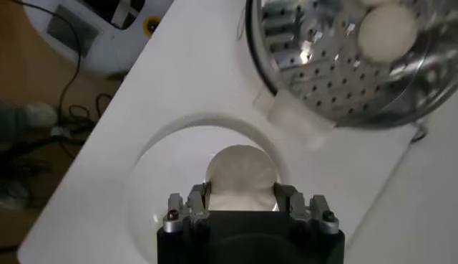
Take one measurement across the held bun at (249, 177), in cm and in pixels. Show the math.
True size ≈ 7.1 cm
Edge pixels: (205, 177), (277, 177)
Size in the image = 277 − 205 = 72 px
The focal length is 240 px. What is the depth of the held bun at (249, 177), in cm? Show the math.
Distance from the camera = focal length × true size ÷ size in the image = 240 × 7.1 ÷ 72 = 23.7 cm
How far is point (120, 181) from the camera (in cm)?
46.0
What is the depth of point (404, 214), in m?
0.520
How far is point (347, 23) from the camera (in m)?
0.340
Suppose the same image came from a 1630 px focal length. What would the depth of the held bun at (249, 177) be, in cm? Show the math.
Distance from the camera = focal length × true size ÷ size in the image = 1630 × 7.1 ÷ 72 = 160.7 cm
